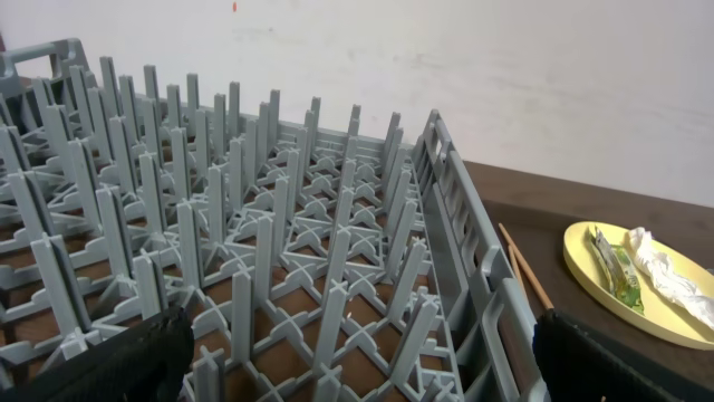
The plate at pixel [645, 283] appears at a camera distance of 403 mm.
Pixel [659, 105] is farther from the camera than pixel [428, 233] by 177 mm.
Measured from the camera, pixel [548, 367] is 88 mm away.
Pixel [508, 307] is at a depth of 212 mm.
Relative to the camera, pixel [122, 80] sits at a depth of 432 mm.
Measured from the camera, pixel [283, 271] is 317 mm away.
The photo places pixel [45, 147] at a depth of 389 mm.
